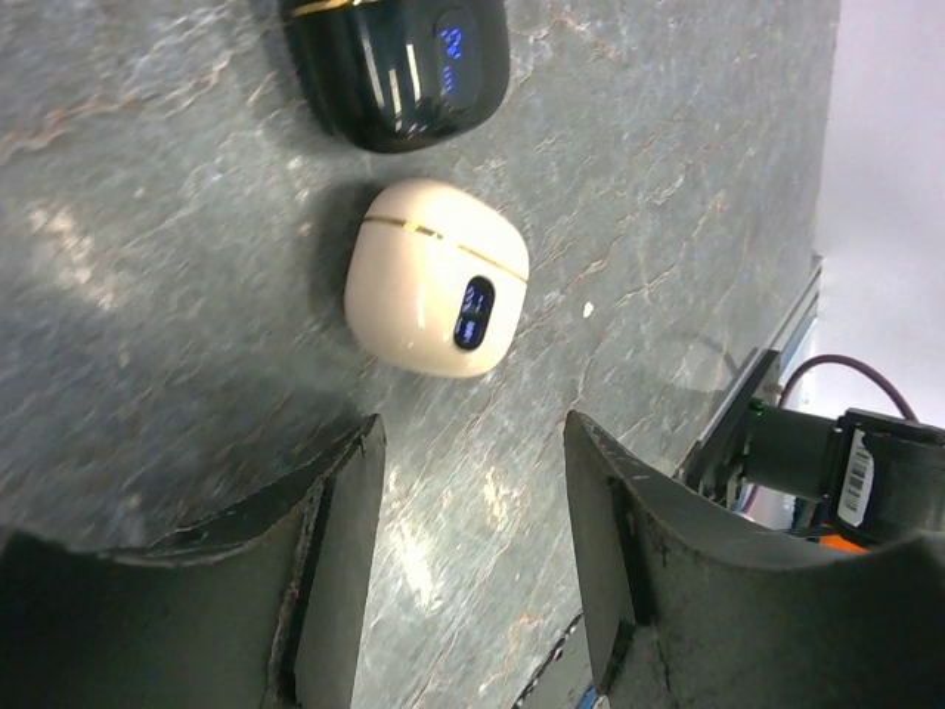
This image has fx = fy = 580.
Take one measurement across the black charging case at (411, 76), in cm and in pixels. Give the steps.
Physical span ≈ 4.7 cm
Opposite edges: (301, 76), (508, 76)
Span in the image = 508 - 301 = 207 px
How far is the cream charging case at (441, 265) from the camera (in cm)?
13.5
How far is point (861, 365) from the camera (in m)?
0.457
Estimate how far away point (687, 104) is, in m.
0.277
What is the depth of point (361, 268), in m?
0.126
